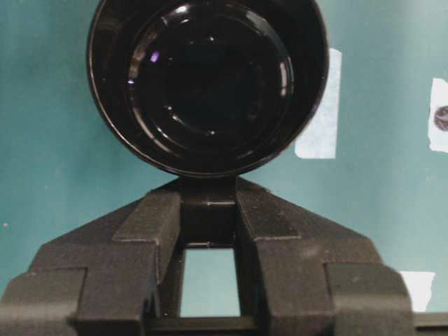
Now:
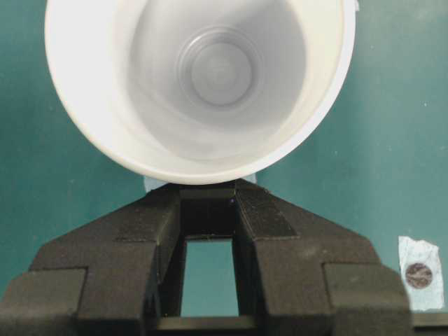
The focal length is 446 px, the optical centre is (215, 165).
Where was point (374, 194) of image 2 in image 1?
[407, 24]
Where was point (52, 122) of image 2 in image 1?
out of view
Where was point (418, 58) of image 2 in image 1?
out of view
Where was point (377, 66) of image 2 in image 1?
out of view
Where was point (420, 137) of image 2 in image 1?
out of view
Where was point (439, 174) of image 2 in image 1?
out of view
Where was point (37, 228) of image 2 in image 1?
[64, 27]
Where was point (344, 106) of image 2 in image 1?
out of view
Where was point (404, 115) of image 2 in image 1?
out of view
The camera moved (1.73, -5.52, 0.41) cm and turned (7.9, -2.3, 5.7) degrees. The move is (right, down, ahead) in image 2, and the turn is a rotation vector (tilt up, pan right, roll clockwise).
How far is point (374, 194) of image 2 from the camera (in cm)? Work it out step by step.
In image 1: (407, 24)
Lens distortion: small
Corrected for the turn = (407, 24) rotated by (-7.9, 2.3, -5.7) degrees = (409, 69)
Parallax in y = 69 - 194 = -125 px
Pixels from centre = 69 - 165 = -96 px
Depth = (focal length × move down - pixels from centre × move ahead) / parallax = (446 × (-5.52) - (-96) × 0.41) / (-125) = (-2461.92 - (-39.36)) / (-125) = -2422.56 / (-125) = 19.4 cm
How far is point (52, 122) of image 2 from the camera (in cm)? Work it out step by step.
In image 1: out of view, so can't triangulate
Depth by eye ≈ 20.4 cm
